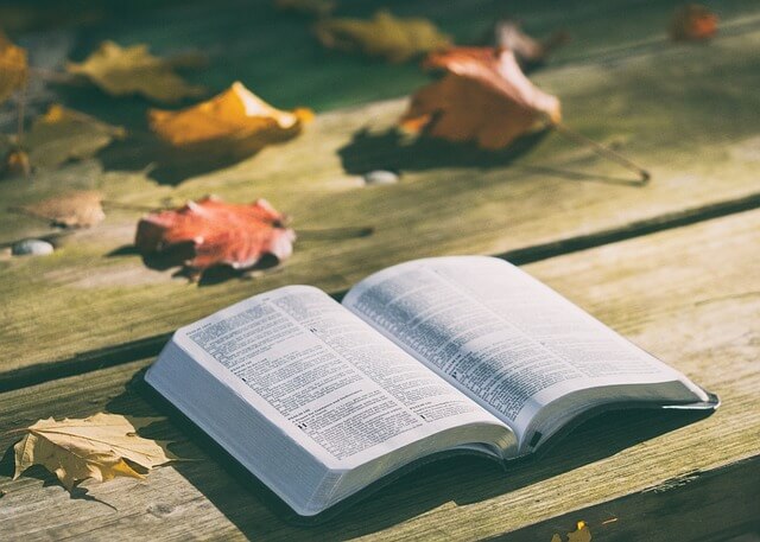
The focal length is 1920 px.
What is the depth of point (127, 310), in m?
0.948
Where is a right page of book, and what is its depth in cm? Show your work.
Position in the image: (504, 335)
Edge pixels: (354, 288), (703, 399)
Size in pixels = sqrt((703 - 354)**2 + (399 - 288)**2) = 366 px
Actual size ~ 16.4 cm
Distance = focal length * actual size / size in pixels = 1920 * 16.4 / 366 = 86.0 cm
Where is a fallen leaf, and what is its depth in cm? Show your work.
Position in the image: (228, 122)
Edge pixels: (150, 125), (312, 116)
Size in pixels = sqrt((312 - 150)**2 + (125 - 116)**2) = 162 px
Actual size ~ 9.7 cm
Distance = focal length * actual size / size in pixels = 1920 * 9.7 / 162 = 115.0 cm
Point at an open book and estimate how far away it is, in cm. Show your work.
Position in the image: (401, 375)
Edge pixels: (159, 389), (715, 399)
Size in pixels = sqrt((715 - 159)**2 + (399 - 389)**2) = 556 px
Actual size ~ 24.0 cm
Distance = focal length * actual size / size in pixels = 1920 * 24.0 / 556 = 82.9 cm
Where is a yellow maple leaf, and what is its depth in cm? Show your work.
Position in the image: (89, 448)
Edge pixels: (13, 448), (173, 456)
Size in pixels = sqrt((173 - 13)**2 + (456 - 448)**2) = 160 px
Actual size ~ 6.8 cm
Distance = focal length * actual size / size in pixels = 1920 * 6.8 / 160 = 81.6 cm
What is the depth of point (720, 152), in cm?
111.5
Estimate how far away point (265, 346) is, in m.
0.840
